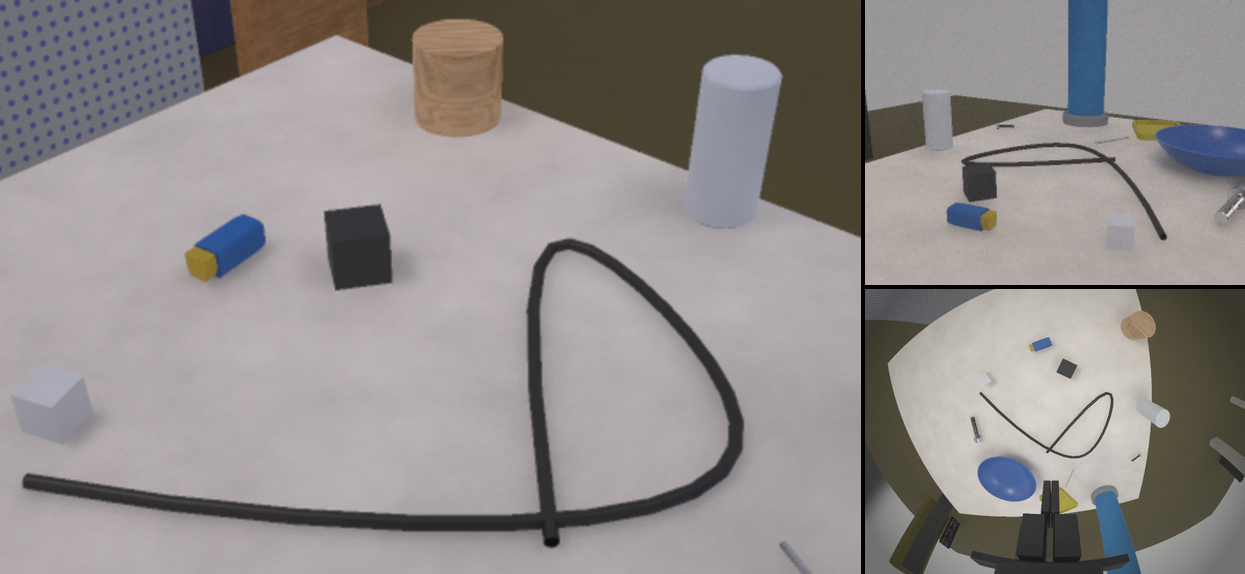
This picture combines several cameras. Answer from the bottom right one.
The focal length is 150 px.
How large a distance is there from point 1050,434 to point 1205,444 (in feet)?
7.77

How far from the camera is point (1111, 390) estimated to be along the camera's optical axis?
0.32 meters

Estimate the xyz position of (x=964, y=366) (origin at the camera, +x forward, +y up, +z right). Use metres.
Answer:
(0.290, 0.152, -0.214)

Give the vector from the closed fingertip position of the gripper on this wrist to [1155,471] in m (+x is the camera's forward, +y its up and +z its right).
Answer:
(1.418, -0.440, 1.230)

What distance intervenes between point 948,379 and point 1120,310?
0.43 metres

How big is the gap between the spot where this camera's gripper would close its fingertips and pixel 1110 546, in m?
0.28

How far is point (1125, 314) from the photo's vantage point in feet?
0.78

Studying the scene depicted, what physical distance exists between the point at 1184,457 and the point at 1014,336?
7.267ft

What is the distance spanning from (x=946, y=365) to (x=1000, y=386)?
162mm

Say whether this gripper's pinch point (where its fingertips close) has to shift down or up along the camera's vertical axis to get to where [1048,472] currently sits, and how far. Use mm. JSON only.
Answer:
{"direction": "down", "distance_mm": 62}

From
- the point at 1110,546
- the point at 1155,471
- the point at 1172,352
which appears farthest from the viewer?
the point at 1155,471

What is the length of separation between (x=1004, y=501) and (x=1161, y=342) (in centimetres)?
159.5

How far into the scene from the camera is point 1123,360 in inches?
11.19

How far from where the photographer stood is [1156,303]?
789mm

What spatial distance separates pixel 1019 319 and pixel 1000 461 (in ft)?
1.16

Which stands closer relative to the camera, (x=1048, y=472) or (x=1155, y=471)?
(x=1048, y=472)

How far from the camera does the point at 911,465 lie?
5.254 ft

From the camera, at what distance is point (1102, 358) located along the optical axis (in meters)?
0.28

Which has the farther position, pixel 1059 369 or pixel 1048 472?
pixel 1048 472

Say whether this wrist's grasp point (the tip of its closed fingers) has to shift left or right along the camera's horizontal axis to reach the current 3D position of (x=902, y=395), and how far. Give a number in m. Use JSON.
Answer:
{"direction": "left", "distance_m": 0.496}

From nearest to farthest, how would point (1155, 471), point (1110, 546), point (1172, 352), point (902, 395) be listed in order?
1. point (1110, 546)
2. point (902, 395)
3. point (1172, 352)
4. point (1155, 471)

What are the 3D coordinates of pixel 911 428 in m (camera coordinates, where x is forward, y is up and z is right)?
(0.359, 0.011, -0.498)

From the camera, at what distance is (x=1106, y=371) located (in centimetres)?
29.8

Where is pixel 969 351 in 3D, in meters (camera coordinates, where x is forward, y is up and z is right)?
(0.276, 0.182, -0.194)

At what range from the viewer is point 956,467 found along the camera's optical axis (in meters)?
0.42

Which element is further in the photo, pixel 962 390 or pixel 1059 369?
pixel 962 390

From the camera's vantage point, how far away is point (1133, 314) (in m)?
0.20
